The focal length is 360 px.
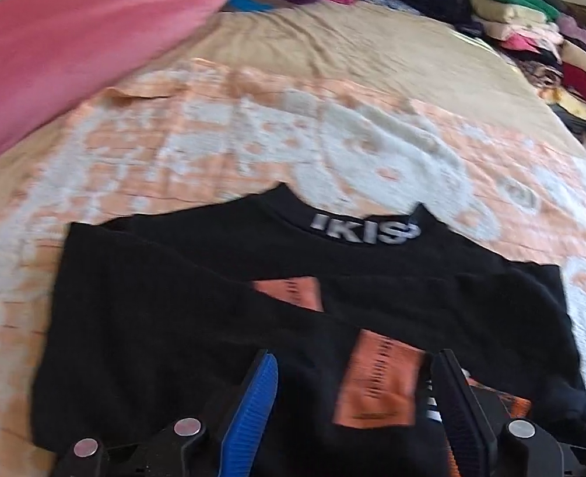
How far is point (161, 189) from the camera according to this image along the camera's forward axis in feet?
1.05

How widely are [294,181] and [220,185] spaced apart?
7.1 centimetres

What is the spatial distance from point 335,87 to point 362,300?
39.3cm

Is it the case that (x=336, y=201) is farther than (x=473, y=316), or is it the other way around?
(x=336, y=201)

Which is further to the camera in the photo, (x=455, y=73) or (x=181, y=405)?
(x=455, y=73)

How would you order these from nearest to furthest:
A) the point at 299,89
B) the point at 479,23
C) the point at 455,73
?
the point at 299,89, the point at 455,73, the point at 479,23

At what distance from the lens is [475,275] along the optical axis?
0.27 m

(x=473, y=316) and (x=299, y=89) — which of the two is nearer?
(x=473, y=316)

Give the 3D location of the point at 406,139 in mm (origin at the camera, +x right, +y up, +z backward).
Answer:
(142, 129, -435)

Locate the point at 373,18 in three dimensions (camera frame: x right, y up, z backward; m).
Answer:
(0.243, 0.767, -1.058)

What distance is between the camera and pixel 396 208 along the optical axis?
1.129 ft

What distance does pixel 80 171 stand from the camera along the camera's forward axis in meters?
0.33

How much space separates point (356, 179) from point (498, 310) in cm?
19.2

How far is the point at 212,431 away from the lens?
7.5 cm

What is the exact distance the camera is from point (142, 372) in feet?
0.57

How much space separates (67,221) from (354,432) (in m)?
0.28

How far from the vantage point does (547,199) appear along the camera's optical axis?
41.3 centimetres

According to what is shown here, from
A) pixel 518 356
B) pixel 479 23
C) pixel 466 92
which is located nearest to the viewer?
pixel 518 356

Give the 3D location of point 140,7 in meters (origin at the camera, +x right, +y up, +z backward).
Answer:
(-0.280, 0.400, -0.489)

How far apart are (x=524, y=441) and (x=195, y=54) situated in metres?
0.69

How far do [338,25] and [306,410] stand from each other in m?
0.99

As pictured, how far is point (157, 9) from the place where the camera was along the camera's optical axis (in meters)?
0.52

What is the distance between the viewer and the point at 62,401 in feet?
0.52
